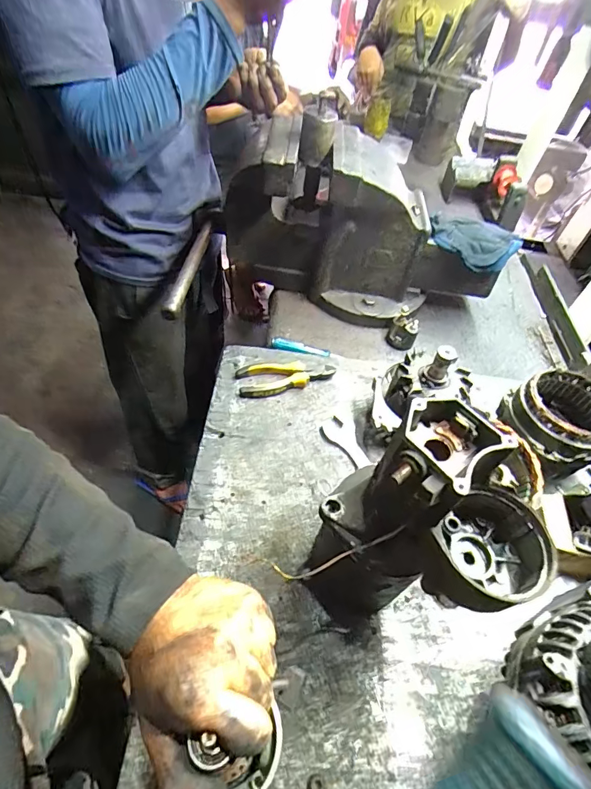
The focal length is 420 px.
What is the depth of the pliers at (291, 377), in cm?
66.2
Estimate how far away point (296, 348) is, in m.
0.73
